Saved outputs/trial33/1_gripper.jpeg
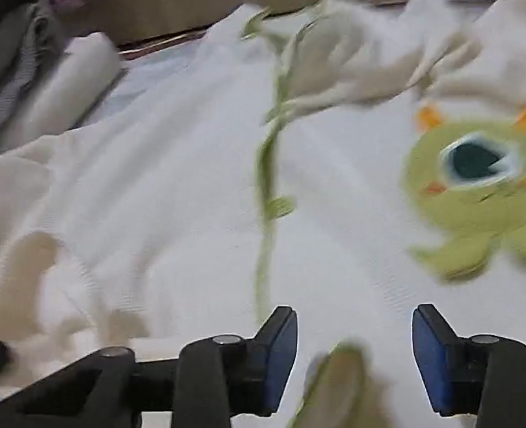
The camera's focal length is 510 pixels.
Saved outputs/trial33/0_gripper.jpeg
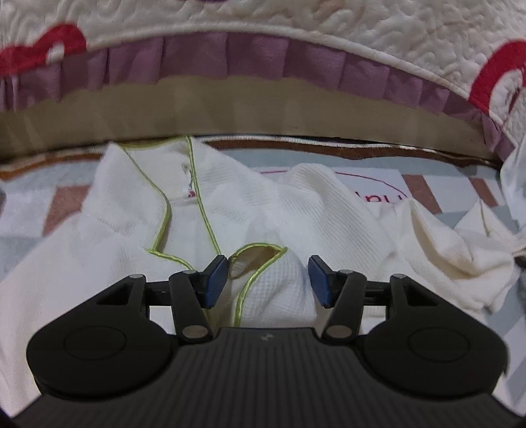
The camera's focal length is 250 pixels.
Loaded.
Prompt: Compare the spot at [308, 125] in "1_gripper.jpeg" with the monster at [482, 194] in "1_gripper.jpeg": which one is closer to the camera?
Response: the monster at [482, 194] in "1_gripper.jpeg"

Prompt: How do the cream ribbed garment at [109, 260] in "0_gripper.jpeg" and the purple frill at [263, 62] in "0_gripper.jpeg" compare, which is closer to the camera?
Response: the cream ribbed garment

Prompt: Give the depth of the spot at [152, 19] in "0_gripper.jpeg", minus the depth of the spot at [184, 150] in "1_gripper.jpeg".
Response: -27 cm

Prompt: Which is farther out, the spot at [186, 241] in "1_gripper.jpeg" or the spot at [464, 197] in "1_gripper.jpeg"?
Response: the spot at [186, 241] in "1_gripper.jpeg"

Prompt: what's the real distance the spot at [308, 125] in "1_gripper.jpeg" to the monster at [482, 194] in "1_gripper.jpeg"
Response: 15 cm

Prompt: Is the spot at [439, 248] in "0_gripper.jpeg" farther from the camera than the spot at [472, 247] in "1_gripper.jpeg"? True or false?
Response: false

